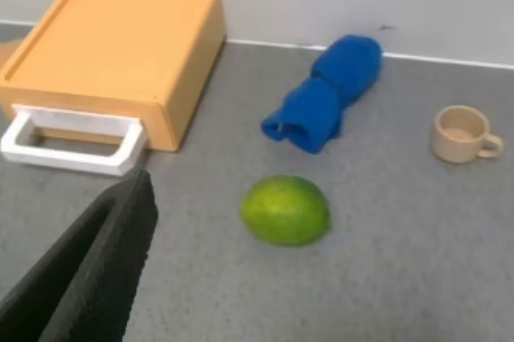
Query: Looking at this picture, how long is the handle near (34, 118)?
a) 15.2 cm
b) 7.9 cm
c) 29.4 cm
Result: a) 15.2 cm
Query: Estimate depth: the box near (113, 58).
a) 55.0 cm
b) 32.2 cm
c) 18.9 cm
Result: a) 55.0 cm
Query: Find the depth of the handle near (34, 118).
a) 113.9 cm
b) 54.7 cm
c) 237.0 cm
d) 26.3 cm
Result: b) 54.7 cm
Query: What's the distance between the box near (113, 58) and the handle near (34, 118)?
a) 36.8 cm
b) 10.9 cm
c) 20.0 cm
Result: b) 10.9 cm
